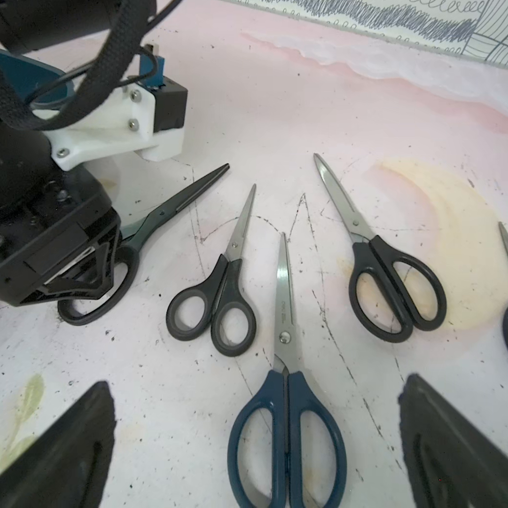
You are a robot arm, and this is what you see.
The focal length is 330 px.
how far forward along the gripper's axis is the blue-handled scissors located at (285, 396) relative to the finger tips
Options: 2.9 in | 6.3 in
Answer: 2.9 in
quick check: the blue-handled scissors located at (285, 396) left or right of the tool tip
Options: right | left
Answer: right
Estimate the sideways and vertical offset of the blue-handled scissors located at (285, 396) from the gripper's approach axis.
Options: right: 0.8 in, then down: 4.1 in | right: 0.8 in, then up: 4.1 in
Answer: right: 0.8 in, then down: 4.1 in
